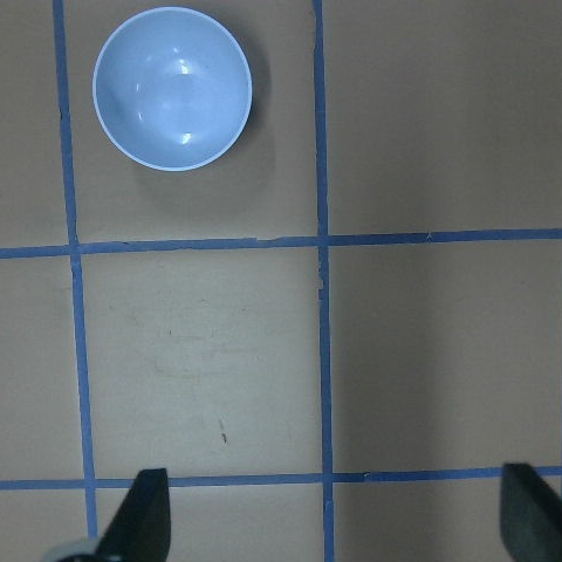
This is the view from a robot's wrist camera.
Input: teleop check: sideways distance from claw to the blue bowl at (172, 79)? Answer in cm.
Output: 12.3 centimeters to the left
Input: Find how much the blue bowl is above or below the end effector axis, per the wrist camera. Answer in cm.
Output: 20.6 centimeters up
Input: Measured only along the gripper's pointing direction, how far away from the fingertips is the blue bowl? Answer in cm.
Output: about 36.6 centimeters
